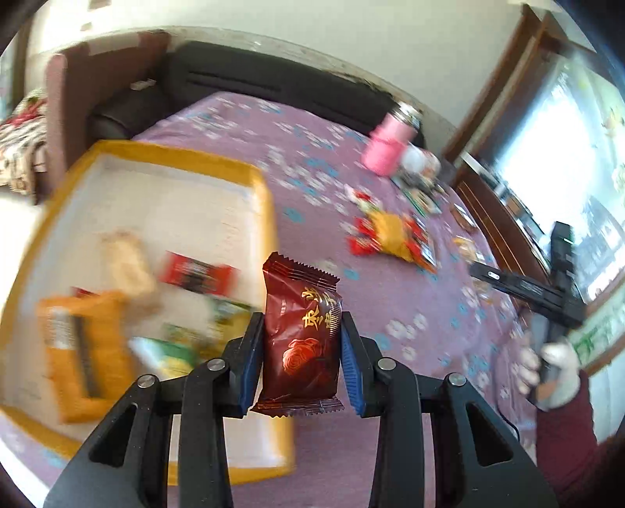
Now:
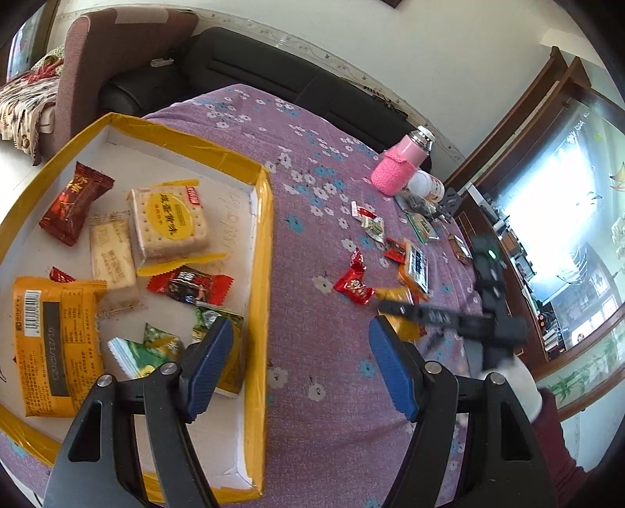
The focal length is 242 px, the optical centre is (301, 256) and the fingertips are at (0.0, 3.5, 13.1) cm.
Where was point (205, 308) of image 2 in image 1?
[220, 301]
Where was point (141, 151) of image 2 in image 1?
[137, 171]
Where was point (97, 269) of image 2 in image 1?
[114, 280]
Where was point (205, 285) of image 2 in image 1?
[216, 281]
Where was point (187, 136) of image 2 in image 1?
[179, 150]
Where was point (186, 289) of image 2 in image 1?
[199, 287]
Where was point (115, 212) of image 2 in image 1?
[123, 229]
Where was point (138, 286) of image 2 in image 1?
[154, 290]
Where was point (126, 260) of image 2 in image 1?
[140, 269]
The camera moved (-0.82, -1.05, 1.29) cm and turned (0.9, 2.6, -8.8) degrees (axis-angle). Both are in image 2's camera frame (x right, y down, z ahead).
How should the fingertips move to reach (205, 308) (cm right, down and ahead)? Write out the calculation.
In image 1: (220, 301)
Lens distortion: too large to triangulate
Depth by eye ≈ 15.4 cm
Right of the camera ≈ -6.6 cm
Down from the camera ≈ 3.6 cm
From the fingertips = (right, down, depth) - fingertips = (-6.6, 3.6, 15.4) - (0.0, 3.5, 13.1) = (-6.6, 0.1, 2.3) cm
If I closed now, would that point be between the fingertips? no
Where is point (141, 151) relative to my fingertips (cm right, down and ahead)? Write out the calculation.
In image 1: (137, 171)
Lens distortion: too large to triangulate
Depth by eye ≈ 22.4 cm
Right of the camera ≈ -19.2 cm
Down from the camera ≈ -12.7 cm
From the fingertips = (right, down, depth) - fingertips = (-19.2, -12.7, 22.4) - (0.0, 3.5, 13.1) = (-19.2, -16.2, 9.3) cm
If I closed now, would that point be between the fingertips? no
